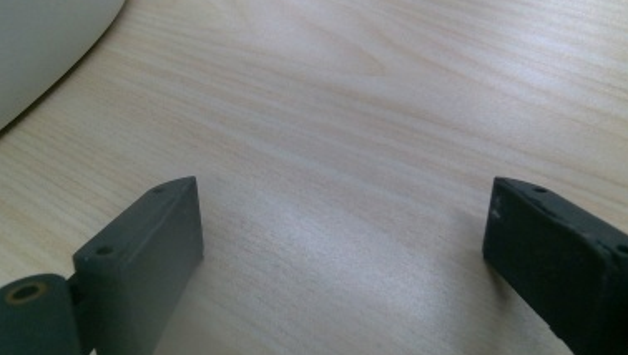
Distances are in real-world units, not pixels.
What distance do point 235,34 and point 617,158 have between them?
0.553ft

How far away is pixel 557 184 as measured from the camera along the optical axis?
0.131 metres

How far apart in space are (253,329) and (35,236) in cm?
8.8

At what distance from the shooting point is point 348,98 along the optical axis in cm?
15.2

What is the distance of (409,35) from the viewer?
0.168 m

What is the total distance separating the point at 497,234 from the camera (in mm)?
93

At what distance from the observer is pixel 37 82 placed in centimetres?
16.0

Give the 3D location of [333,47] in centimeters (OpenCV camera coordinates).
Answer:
(0.9, -6.0, 16.6)

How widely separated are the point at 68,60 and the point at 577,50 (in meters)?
0.234

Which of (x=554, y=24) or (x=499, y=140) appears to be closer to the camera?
(x=499, y=140)

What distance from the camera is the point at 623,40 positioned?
0.536 ft

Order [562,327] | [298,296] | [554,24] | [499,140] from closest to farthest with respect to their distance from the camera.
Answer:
[562,327] → [298,296] → [499,140] → [554,24]

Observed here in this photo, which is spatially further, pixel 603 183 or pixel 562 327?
pixel 603 183

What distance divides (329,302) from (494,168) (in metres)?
0.078

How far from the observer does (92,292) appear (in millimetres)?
62

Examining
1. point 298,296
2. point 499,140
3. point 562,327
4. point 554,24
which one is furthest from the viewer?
point 554,24

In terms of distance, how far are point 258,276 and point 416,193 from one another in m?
0.063

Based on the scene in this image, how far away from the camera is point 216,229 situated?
0.128m

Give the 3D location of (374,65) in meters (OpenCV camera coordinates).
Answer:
(0.027, -0.050, 0.160)

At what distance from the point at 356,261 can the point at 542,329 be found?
0.194 ft

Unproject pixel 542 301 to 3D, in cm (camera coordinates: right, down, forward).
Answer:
(4.9, 2.7, 7.8)

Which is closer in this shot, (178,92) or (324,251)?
(324,251)

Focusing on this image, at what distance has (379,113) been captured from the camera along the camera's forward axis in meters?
0.148
